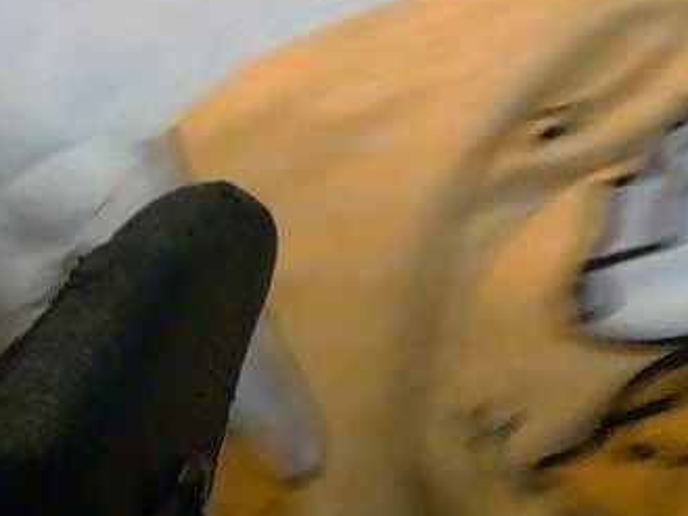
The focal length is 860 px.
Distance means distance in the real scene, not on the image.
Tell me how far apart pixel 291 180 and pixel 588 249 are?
0.13 m

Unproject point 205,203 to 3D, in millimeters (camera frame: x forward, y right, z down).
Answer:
(92, -14, -6)

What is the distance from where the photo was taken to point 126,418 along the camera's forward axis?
69mm

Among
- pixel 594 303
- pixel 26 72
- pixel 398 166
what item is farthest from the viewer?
pixel 26 72

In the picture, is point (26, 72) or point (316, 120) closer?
point (316, 120)

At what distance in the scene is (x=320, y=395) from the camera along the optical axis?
364 mm

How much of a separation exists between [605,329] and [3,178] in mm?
340

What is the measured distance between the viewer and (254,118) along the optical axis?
0.39m

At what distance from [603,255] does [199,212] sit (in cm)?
23.9

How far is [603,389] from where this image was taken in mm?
299

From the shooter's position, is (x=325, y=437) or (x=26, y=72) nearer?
(x=325, y=437)

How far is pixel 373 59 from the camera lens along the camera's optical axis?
0.38 meters

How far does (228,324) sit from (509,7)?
31.3 cm

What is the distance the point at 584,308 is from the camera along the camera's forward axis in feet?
0.99

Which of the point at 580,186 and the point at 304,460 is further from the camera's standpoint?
the point at 304,460

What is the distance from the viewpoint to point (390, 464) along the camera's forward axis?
358mm

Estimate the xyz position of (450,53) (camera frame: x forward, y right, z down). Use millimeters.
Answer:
(360, 45, -88)

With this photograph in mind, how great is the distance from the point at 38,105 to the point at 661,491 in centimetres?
37.2

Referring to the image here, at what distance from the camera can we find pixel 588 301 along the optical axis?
0.989ft

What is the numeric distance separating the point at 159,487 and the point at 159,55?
16.62 inches

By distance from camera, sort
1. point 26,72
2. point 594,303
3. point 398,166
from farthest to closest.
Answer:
point 26,72 → point 398,166 → point 594,303

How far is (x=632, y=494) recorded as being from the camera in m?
0.31

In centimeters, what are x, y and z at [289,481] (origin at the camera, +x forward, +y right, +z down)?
(39.2, -2.2, 9.6)
